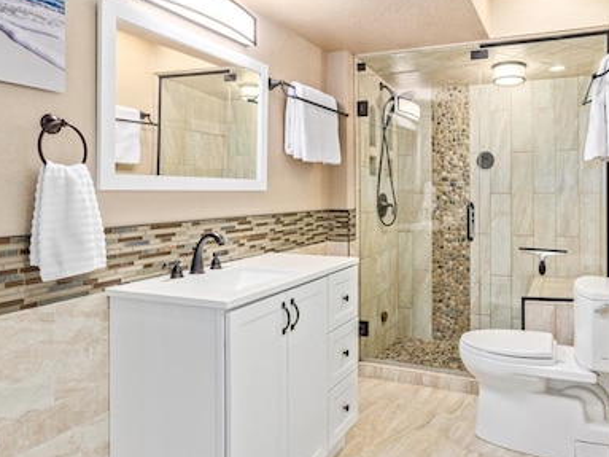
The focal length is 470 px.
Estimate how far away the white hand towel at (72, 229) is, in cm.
145.1
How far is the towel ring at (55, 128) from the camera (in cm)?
148.2
